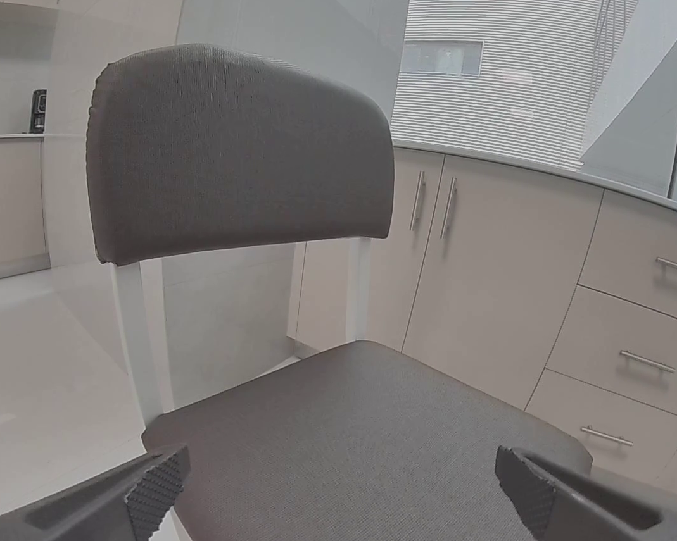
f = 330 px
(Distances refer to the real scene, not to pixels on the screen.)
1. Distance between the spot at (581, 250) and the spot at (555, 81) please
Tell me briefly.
I get 75.8 centimetres.
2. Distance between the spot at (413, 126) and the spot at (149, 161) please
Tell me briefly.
I get 125.9 centimetres.
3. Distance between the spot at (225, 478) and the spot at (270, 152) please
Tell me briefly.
I get 30.3 centimetres.
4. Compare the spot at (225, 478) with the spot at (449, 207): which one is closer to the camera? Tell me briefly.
The closer one is the spot at (225, 478).
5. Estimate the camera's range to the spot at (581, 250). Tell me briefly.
Close to 63.3 centimetres.
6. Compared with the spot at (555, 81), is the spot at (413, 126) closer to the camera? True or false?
false
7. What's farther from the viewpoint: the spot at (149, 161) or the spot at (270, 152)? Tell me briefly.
The spot at (270, 152) is further.
